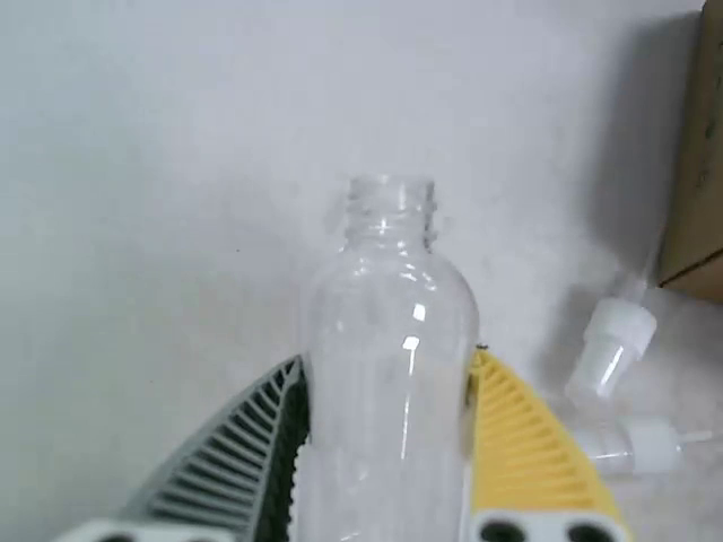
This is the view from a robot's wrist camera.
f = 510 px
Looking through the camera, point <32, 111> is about 26 cm away.
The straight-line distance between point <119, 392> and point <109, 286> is 5 cm.
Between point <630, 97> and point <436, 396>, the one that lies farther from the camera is point <630, 97>.
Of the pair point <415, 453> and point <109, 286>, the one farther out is point <109, 286>.
